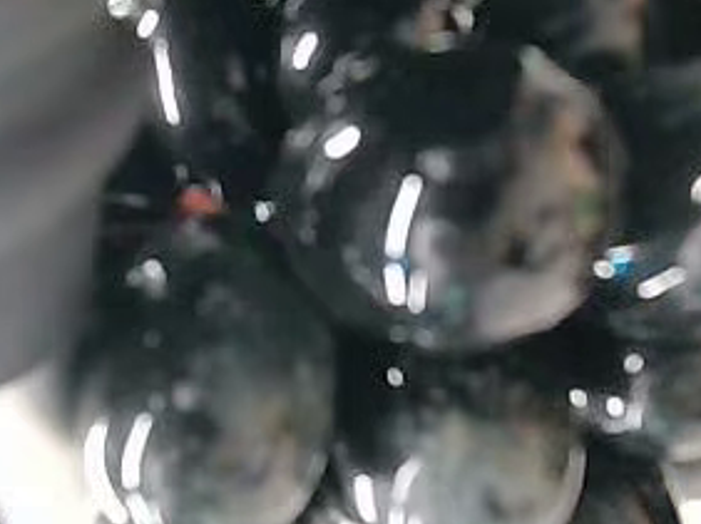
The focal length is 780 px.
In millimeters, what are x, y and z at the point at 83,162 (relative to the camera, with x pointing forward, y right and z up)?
(63, -22, 8)

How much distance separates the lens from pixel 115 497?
69 millimetres

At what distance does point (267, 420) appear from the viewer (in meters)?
0.070

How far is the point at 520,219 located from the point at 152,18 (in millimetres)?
56

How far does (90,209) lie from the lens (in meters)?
0.066

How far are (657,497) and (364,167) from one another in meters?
0.057

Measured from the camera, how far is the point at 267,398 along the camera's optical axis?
0.070 m

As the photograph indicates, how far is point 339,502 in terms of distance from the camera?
0.086m

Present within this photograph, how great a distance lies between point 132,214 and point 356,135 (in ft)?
0.087

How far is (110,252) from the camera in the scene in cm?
7.6

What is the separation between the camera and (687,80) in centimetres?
7.7

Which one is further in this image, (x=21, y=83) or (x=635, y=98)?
(x=635, y=98)

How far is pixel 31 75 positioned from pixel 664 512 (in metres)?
0.084

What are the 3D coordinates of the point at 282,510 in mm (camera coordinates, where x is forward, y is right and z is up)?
(74, -6, -24)

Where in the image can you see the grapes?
(448, 242)

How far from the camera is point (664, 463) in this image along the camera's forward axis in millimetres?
103
